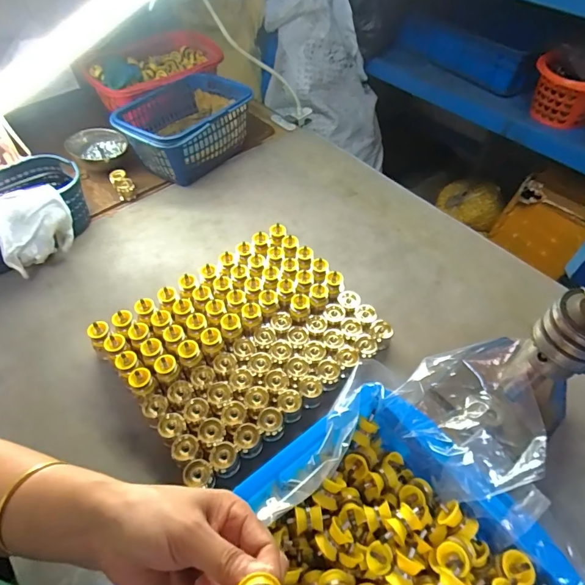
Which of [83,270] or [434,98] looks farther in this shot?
[434,98]

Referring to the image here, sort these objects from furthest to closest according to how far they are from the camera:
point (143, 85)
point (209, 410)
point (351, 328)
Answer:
point (143, 85) → point (351, 328) → point (209, 410)

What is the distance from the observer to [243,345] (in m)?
0.53

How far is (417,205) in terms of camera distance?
2.440 feet

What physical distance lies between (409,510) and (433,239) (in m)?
0.46

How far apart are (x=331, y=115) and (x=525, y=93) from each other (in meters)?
0.52

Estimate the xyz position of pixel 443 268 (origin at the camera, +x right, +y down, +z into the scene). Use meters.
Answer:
(0.246, -0.039, 0.650)

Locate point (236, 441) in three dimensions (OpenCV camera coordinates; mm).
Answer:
(-64, 167, 449)

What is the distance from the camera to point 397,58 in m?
1.23

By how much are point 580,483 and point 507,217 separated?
0.94 metres

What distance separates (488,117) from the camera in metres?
1.17

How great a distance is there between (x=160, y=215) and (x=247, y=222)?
15.4cm

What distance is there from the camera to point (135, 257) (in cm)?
64.6

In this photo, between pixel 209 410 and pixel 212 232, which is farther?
pixel 212 232

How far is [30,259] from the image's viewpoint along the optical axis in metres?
0.60

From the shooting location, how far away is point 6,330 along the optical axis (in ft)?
1.87

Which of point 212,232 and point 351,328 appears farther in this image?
point 212,232

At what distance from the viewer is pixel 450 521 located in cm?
34.2

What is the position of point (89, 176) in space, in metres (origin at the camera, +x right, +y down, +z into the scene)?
(-0.391, -0.223, 0.768)

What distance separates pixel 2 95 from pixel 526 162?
1.64m

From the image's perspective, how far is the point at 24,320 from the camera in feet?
1.89

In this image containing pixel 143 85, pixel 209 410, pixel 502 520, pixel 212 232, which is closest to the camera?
pixel 502 520

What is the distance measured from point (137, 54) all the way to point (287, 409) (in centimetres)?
88.1
